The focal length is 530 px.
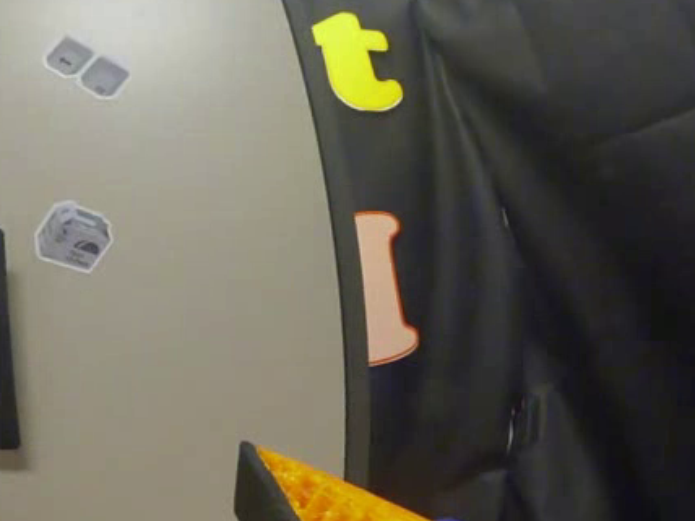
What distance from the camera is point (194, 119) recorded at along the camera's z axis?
0.31 meters

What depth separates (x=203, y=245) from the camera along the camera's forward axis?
299 mm

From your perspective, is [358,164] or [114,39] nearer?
[114,39]

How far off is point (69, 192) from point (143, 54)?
4.68 inches

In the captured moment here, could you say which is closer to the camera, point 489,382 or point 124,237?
point 124,237

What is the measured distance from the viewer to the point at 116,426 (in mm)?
270

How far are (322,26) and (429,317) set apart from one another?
0.69 metres

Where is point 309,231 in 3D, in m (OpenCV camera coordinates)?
(-0.024, -0.020, 0.325)

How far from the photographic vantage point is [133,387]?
27.6cm

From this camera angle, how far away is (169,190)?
0.29 metres

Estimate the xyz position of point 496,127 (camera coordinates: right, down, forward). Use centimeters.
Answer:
(30.7, -27.0, 95.8)

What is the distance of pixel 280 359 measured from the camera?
0.31 meters

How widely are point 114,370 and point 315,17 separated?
973 millimetres

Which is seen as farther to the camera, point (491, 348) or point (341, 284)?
point (491, 348)

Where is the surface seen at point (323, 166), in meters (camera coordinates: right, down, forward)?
(-0.013, -0.067, 0.333)

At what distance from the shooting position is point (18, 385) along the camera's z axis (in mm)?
250

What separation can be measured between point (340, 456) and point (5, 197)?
11.13 inches

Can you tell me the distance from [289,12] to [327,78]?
65mm

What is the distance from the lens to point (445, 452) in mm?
978

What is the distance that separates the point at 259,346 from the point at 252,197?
4.03 inches

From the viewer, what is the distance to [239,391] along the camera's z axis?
0.30 m
